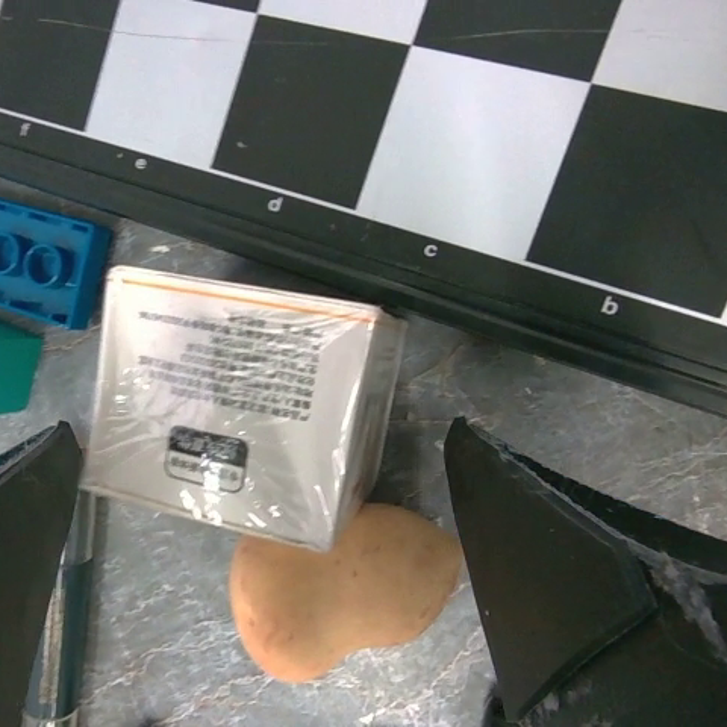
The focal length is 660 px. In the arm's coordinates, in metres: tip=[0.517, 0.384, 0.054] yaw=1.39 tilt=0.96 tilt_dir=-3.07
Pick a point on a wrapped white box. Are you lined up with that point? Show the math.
Wrapped white box: pixel (243, 402)
Spot straight below the gripper: (260, 439)
Gap right in the picture ≈ 0.005 m (measured parallel to the ground, though from here the point appears left of the landing spot)
Gap up in the picture ≈ 0.009 m
Picture right, in the arm's axes = (cos(yaw), sin(yaw)) = (cos(1.39), sin(1.39)) = (0.180, 0.984)
Picture up, in the arm's axes = (-sin(yaw), cos(yaw)) = (-0.984, 0.180)
Move = gap right × picture right + gap up × picture up = 0.005 × (0.180, 0.984) + 0.009 × (-0.984, 0.180) = (-0.008, 0.007) m
Goal = tip + move = (0.517, 0.384) + (-0.008, 0.007) = (0.509, 0.391) m
Distance to move = √((-0.008)² + 0.007²) = 0.011 m
Lined up (within 0.02 m)? 0.011 < 0.02, so yes
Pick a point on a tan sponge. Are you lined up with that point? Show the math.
Tan sponge: pixel (349, 583)
Spot straight below the gripper: (260, 439)
Gap right in the picture ≈ 0.019 m
Gap up in the picture ≈ -0.032 m
Picture right, in the arm's axes = (cos(yaw), sin(yaw)) = (cos(1.39), sin(1.39)) = (0.180, 0.984)
Picture up, in the arm's axes = (-sin(yaw), cos(yaw)) = (-0.984, 0.180)
Move = gap right × picture right + gap up × picture up = 0.019 × (0.180, 0.984) + (-0.032) × (-0.984, 0.180) = (0.035, 0.013) m
Goal = tip + move = (0.517, 0.384) + (0.035, 0.013) = (0.552, 0.397) m
Distance to move = √(0.035² + 0.013²) = 0.037 m
Lined up (within 0.02 m)? 0.037 ≥ 0.02, so no
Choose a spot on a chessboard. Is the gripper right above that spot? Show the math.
Chessboard: pixel (477, 121)
Spot straight below the gripper: (260, 439)
Gap right in the picture ≈ 0.048 m
Gap up in the picture ≈ 0.065 m
Picture right, in the arm's axes = (cos(yaw), sin(yaw)) = (cos(1.39), sin(1.39)) = (0.180, 0.984)
Picture up, in the arm's axes = (-sin(yaw), cos(yaw)) = (-0.984, 0.180)
Move = gap right × picture right + gap up × picture up = 0.048 × (0.180, 0.984) + 0.065 × (-0.984, 0.180) = (-0.055, 0.059) m
Goal = tip + move = (0.517, 0.384) + (-0.055, 0.059) = (0.462, 0.443) m
Distance to move = √((-0.055)² + 0.059²) = 0.081 m
Lined up (within 0.02 m)? 0.081 ≥ 0.02, so no
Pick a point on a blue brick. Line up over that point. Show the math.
Blue brick: pixel (11, 255)
Spot straight below the gripper: (260, 439)
Gap right in the picture ≈ -0.092 m
Gap up in the picture ≈ 0.053 m
Picture right, in the arm's axes = (cos(yaw), sin(yaw)) = (cos(1.39), sin(1.39)) = (0.180, 0.984)
Picture up, in the arm's axes = (-sin(yaw), cos(yaw)) = (-0.984, 0.180)
Move = gap right × picture right + gap up × picture up = -0.092 × (0.180, 0.984) + 0.053 × (-0.984, 0.180) = (-0.069, -0.081) m
Goal = tip + move = (0.517, 0.384) + (-0.069, -0.081) = (0.448, 0.303) m
Distance to move = √((-0.069)² + (-0.081)²) = 0.106 m
Lined up before the move (within 0.02 m)? 0.106 ≥ 0.02, so no
